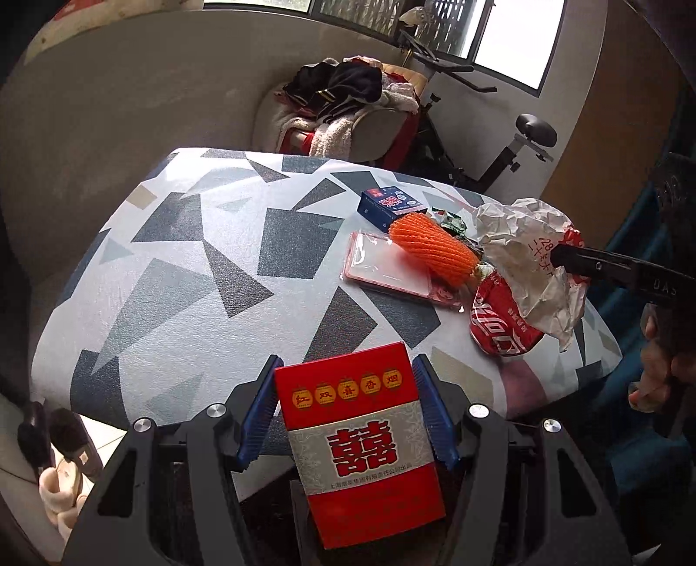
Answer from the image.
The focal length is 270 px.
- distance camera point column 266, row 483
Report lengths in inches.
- 6.2 in
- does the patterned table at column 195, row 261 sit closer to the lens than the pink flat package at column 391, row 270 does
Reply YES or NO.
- YES
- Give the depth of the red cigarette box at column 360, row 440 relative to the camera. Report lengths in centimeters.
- 8.8 cm
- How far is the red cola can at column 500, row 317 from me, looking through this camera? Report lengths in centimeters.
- 27.2 cm
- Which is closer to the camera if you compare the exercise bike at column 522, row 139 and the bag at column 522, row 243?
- the bag
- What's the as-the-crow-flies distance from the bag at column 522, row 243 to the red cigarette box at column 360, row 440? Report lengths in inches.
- 6.3 in
